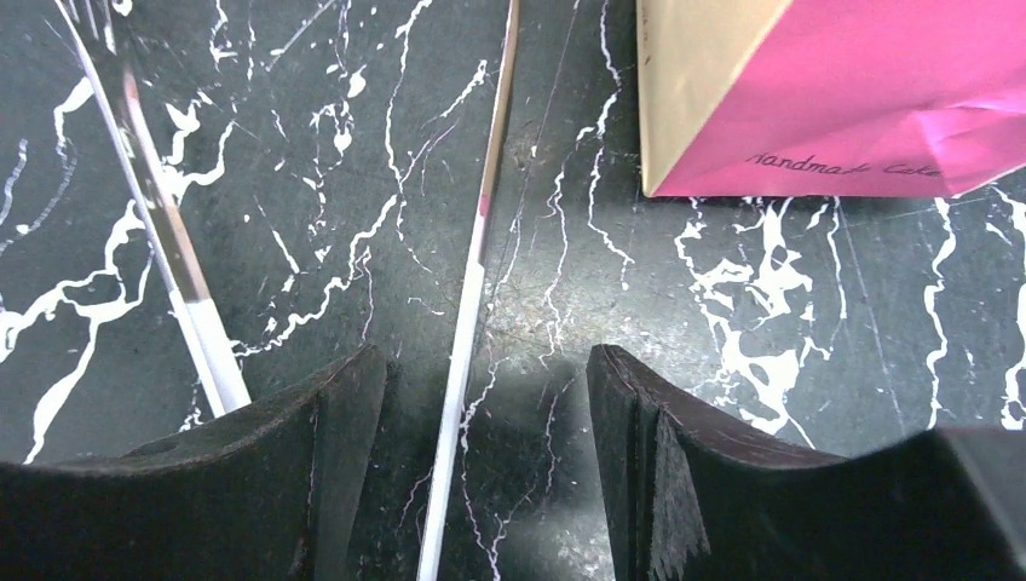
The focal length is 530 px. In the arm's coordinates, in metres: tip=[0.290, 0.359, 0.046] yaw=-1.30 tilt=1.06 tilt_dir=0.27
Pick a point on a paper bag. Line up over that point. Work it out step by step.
Paper bag: pixel (813, 97)
Where the gripper would land: (487, 361)
Error right in the image ≈ 0.075 m
Error up in the image ≈ 0.054 m
Image right, in the arm's axes = (cos(yaw), sin(yaw)) = (cos(-1.30), sin(-1.30)) = (0.267, -0.964)
Image up, in the arm's axes = (-sin(yaw), cos(yaw)) = (0.964, 0.267)
Move = error right × image right + error up × image up = 0.075 × (0.267, -0.964) + 0.054 × (0.964, 0.267) = (0.072, -0.058) m
New position = tip + move = (0.290, 0.359) + (0.072, -0.058) = (0.362, 0.301) m
Distance to move = √(0.072² + (-0.058)²) = 0.092 m
Already lined up (within 0.02 m)? 0.092 ≥ 0.02, so no
